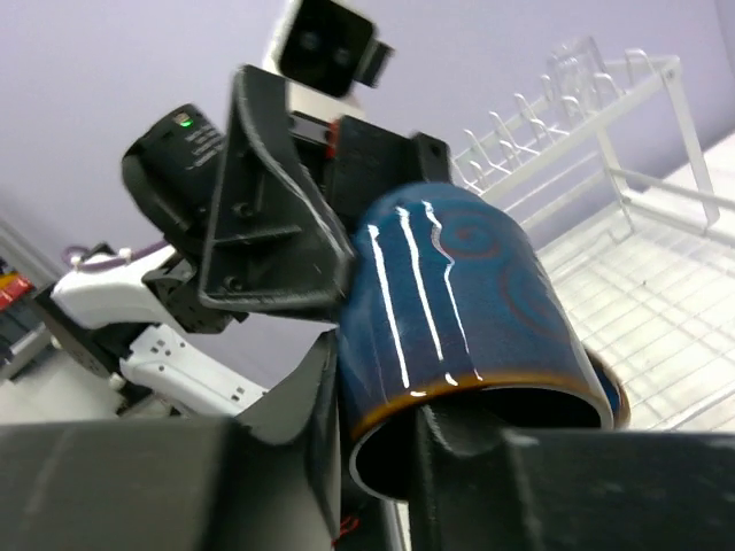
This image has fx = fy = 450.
Guess how far the spot at (26, 256) is from the lens. around 0.668 m
What's the distance from my viewpoint to the spot at (430, 29)? around 0.621 m
From where the camera is, is the spot at (312, 426) the more distant one compared to the spot at (168, 279)? no
Checking: how far is the spot at (538, 344) from the spot at (109, 44)? around 0.710 m
In this picture, how far from the camera is the spot at (538, 344)? around 0.098 m
